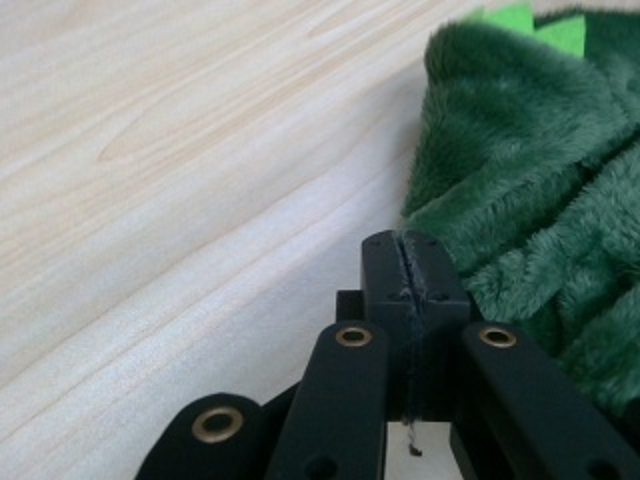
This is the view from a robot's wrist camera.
What is the distance between the camera and the spot at (237,147) (inches)? Use a full sentence.
Answer:
The spot at (237,147) appears at a camera distance of 6.5 in.
Depth reading at the spot at (165,401) (inches)? Use a full sentence.
Answer:
Along the camera's viewing axis, the spot at (165,401) is 5.0 in out.
So how far away from us is the fleece at (637,201) in this picture (inches)? Use a full sentence.
Answer:
The range from the camera to the fleece at (637,201) is 4.4 in.
